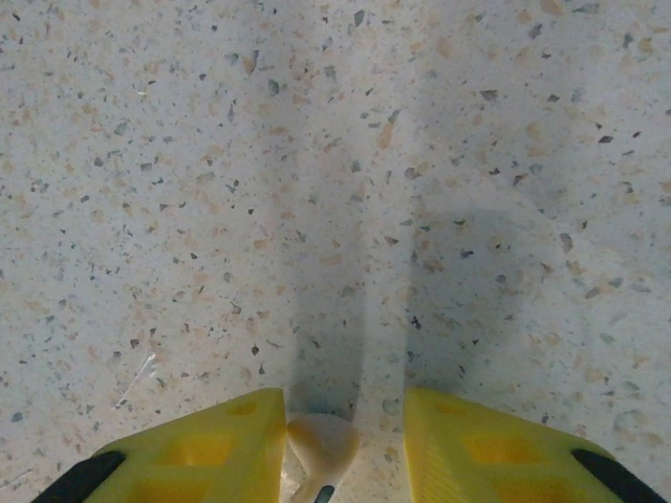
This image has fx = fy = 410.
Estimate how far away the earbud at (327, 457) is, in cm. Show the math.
Physical size ≈ 1.3 cm
Edge pixels: (297, 457), (354, 457)
Size in pixels = 354 - 297 = 57 px
Distance from the camera = focal length · physical size / size in pixels = 410 · 1.3 / 57 = 9.4 cm
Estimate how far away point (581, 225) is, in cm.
8.6
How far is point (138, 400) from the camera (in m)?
0.113
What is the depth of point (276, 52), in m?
0.103
